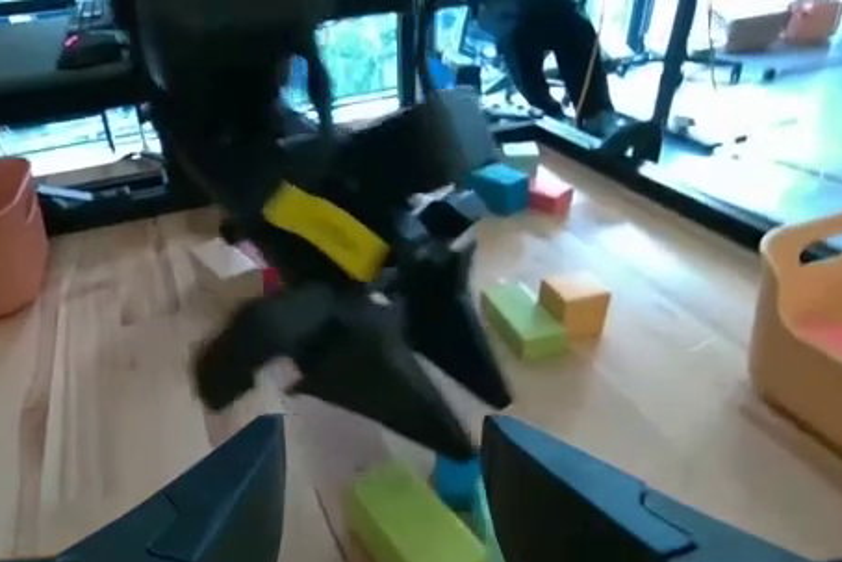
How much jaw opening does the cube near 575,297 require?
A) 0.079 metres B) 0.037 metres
B
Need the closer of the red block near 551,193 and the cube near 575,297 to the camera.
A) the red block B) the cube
B
